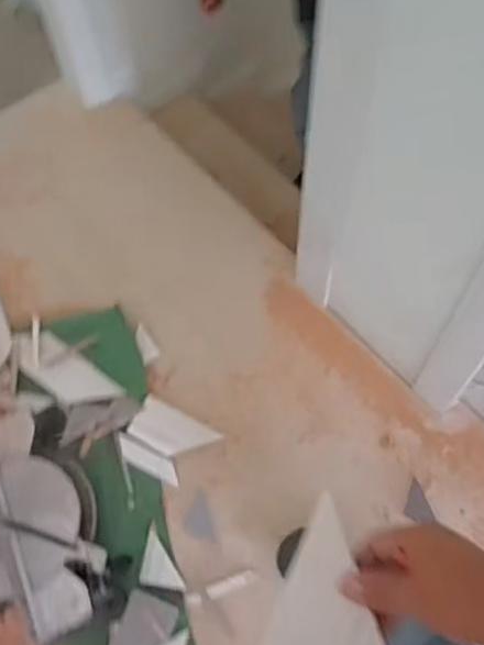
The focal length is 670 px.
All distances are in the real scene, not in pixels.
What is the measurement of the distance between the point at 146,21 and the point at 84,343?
33.13 inches

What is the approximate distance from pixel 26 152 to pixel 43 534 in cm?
98.9

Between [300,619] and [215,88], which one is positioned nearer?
[300,619]

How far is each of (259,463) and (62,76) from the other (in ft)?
3.848

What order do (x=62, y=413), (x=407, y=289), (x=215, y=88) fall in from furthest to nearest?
(x=215, y=88), (x=62, y=413), (x=407, y=289)

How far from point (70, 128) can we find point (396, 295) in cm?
105.7

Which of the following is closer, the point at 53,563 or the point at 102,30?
the point at 53,563

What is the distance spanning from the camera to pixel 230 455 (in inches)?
58.43

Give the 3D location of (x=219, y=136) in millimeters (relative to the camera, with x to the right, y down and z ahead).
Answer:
(-73, -601, 2087)

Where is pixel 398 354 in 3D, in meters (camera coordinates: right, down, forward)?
(0.352, 0.066, 1.502)

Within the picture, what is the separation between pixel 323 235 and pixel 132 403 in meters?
0.568

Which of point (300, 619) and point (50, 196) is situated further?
point (50, 196)

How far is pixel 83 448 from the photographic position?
1481 millimetres

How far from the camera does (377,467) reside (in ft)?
4.892

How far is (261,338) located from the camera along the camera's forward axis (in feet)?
5.272

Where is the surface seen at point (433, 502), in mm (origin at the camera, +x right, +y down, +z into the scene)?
(402, 368, 1442)

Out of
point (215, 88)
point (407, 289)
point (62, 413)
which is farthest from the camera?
point (215, 88)

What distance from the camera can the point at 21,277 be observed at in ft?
5.476

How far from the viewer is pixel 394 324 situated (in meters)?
1.431

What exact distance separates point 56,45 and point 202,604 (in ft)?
4.594

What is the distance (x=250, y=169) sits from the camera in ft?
6.996

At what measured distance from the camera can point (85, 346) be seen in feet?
5.263

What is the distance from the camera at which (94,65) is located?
5.774ft
